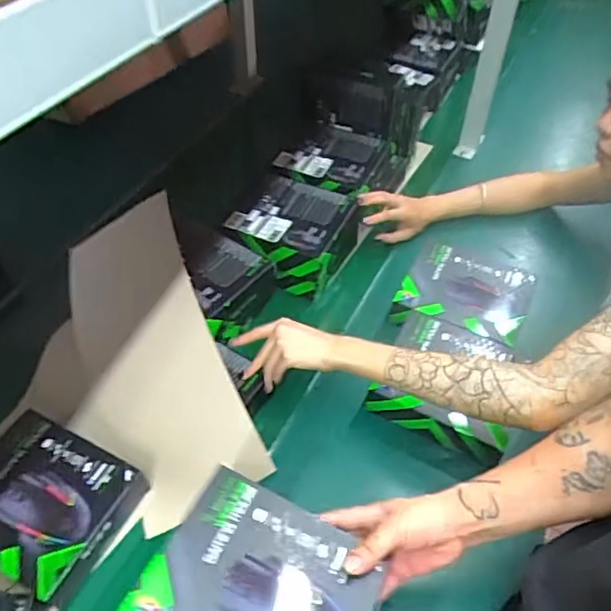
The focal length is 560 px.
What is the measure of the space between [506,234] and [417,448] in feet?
1.461

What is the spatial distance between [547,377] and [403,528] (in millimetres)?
227

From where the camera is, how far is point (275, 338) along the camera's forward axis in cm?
71.3

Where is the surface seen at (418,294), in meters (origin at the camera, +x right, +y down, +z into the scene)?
(0.168, -0.016, 0.830)

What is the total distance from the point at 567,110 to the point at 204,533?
4.528 feet

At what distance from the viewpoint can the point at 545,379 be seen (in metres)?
0.596

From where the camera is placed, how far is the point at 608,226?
1003 millimetres

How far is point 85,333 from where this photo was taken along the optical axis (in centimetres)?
78.1

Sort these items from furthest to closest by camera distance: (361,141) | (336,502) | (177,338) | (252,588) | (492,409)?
1. (361,141)
2. (177,338)
3. (336,502)
4. (492,409)
5. (252,588)

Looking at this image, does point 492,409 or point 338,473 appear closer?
point 492,409

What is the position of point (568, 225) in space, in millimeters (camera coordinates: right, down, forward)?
(474, -145, 1009)

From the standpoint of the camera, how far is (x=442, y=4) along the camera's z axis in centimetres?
131.8

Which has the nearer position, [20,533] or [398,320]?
[20,533]

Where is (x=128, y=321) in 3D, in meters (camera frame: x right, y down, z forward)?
(-0.251, 0.023, 0.794)

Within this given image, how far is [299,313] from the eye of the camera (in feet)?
3.015

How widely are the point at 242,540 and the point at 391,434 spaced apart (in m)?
0.299

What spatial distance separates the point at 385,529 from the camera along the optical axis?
51.4 centimetres

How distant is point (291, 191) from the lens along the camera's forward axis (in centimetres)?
90.5

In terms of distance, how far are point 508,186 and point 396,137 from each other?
219 millimetres

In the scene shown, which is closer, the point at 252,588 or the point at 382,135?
the point at 252,588

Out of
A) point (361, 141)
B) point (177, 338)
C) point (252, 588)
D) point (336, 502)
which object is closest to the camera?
point (252, 588)

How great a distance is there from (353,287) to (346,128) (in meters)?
0.298

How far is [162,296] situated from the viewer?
796mm
